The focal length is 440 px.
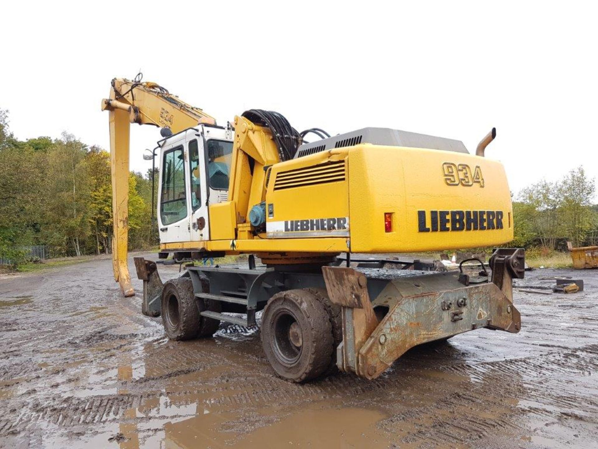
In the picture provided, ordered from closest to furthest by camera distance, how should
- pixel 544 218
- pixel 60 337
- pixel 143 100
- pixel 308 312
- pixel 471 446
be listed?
pixel 471 446 < pixel 308 312 < pixel 60 337 < pixel 143 100 < pixel 544 218

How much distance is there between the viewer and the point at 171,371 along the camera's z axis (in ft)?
16.1

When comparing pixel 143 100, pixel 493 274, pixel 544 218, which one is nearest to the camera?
pixel 493 274

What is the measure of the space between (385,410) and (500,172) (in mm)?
2709

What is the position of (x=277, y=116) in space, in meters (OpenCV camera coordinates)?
(-0.27, -1.32, 5.35)

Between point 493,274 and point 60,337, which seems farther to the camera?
point 60,337

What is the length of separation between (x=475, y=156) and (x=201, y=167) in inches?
129

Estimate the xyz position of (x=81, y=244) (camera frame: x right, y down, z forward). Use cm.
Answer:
(-2106, 198, 4241)

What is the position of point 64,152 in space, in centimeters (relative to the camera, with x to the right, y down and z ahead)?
(-2018, -624, 3772)

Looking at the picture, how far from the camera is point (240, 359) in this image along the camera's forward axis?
17.4 ft

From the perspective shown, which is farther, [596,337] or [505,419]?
[596,337]

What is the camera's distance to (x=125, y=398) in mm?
4176

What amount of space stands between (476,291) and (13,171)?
27033mm

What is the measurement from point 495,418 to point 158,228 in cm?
529

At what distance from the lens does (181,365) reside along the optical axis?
5.12m

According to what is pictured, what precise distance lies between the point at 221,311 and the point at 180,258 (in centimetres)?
103

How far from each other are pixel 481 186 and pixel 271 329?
2.57 m

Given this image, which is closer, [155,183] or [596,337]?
[596,337]

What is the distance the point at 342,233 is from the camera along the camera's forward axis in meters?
3.76

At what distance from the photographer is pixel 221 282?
629 centimetres

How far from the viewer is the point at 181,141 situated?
6.05 m

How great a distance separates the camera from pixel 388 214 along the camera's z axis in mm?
3625

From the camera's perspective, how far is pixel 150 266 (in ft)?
23.7
